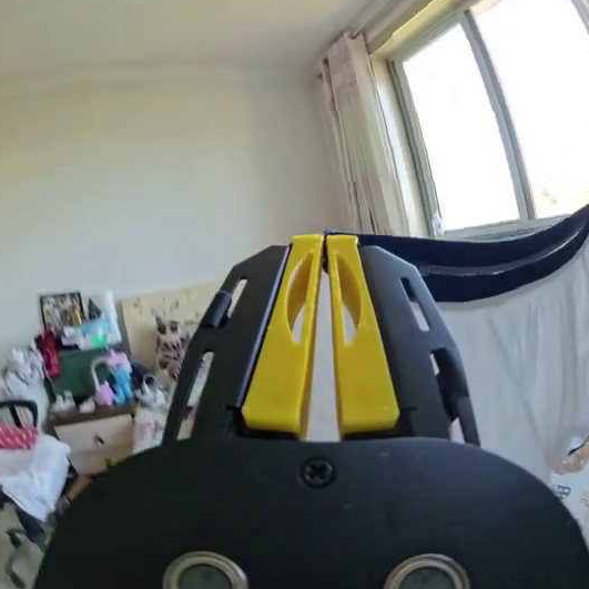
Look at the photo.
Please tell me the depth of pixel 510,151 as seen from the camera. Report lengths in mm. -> 1366 mm.
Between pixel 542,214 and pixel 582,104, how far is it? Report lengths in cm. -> 65.3 cm.
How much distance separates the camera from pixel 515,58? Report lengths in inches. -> 44.8 in.
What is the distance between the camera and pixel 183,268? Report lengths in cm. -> 213.7 cm.
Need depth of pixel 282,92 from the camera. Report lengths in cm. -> 232.1 cm.
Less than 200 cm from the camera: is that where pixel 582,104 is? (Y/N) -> Y.
